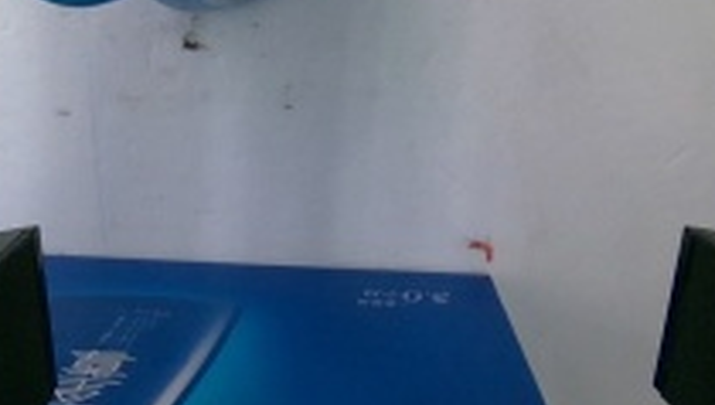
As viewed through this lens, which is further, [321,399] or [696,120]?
[696,120]

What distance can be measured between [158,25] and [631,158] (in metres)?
0.18

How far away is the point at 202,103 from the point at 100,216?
0.06 meters

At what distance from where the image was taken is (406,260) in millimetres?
292

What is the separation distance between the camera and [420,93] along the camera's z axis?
277mm

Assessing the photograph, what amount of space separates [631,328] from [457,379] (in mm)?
122

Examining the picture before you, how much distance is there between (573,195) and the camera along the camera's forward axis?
0.939 feet

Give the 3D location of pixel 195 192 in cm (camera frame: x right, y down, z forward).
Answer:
(-6.4, -0.4, 28.6)

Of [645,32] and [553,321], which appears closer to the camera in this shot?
[645,32]

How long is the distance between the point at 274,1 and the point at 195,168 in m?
0.07

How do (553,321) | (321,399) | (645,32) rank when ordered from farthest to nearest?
(553,321)
(645,32)
(321,399)

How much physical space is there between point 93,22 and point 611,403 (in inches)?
9.94

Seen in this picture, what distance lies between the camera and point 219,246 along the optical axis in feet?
0.95

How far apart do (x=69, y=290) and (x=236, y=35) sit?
0.361ft

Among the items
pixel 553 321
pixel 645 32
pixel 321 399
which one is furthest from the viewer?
pixel 553 321

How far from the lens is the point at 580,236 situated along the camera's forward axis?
0.951ft

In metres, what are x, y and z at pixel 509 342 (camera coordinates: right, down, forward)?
(0.047, 0.044, 0.233)

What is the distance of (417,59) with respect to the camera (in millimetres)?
274

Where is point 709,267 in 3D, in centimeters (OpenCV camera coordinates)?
(4.5, 0.9, 10.0)

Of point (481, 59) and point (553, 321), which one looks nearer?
point (481, 59)

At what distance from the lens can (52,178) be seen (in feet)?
0.93

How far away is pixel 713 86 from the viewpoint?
276 mm

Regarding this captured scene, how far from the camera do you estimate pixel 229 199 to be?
28.7 cm
